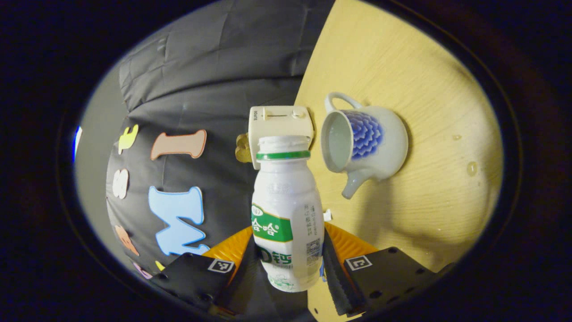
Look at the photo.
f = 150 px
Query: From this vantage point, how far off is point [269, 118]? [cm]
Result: 32.6 cm
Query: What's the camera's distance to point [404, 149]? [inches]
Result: 3.7 in
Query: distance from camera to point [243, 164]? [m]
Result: 0.536 m
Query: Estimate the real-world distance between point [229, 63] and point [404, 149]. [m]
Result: 0.674 m
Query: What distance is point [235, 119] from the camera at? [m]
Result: 0.614 m
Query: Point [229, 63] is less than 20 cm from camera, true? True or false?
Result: false
